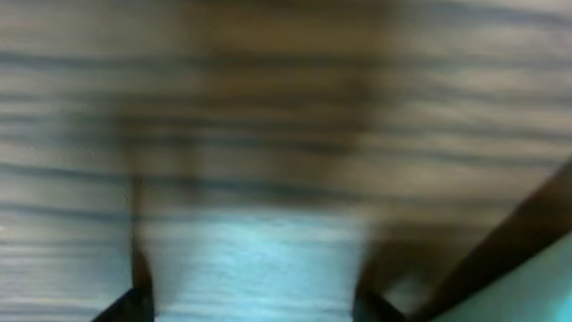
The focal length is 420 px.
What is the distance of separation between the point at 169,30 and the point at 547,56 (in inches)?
2.47

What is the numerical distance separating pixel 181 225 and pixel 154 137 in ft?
0.067

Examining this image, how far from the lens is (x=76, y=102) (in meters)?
0.070

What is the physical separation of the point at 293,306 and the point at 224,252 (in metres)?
0.023

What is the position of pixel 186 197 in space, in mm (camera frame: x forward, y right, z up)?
(81, -20, -7)

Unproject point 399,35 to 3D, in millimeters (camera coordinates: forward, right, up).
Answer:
(68, 18, 20)

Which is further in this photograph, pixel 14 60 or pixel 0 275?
pixel 0 275

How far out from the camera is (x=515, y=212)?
88mm

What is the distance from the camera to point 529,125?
0.256 ft

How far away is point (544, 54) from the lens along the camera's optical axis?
7.2 cm

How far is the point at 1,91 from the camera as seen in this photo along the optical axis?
0.223 feet

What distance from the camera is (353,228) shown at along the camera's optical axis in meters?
0.088

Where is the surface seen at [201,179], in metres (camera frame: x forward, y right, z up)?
(0.079, -0.016, -0.004)

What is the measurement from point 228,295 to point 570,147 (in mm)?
76

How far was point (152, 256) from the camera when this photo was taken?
0.088 meters

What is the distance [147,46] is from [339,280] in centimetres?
6.4

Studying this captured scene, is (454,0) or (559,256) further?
(559,256)

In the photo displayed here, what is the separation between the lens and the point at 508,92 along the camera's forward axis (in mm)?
75

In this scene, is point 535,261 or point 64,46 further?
point 535,261

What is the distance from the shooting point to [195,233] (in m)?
0.086
